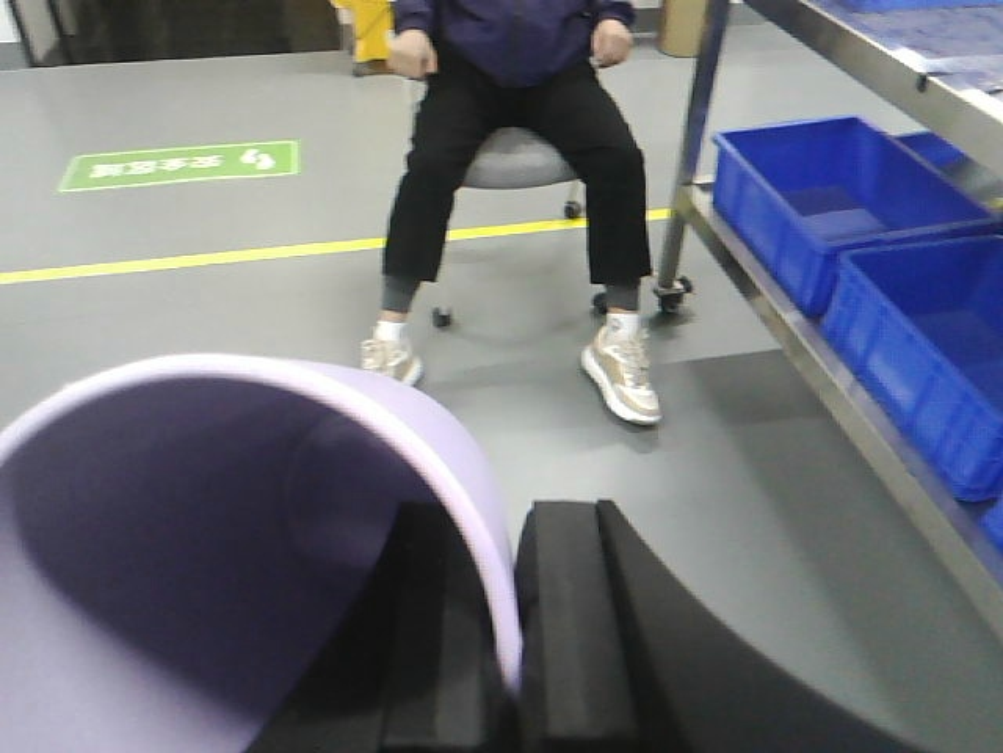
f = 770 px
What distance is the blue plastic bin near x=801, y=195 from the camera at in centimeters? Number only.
172.6
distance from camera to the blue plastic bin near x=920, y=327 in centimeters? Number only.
137.5
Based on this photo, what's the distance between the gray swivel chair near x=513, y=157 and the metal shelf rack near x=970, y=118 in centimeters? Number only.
104.0
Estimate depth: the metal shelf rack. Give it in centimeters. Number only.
92.0
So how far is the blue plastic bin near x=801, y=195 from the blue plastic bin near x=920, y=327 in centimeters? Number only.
46.9
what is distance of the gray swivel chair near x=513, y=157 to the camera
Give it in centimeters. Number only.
180.2
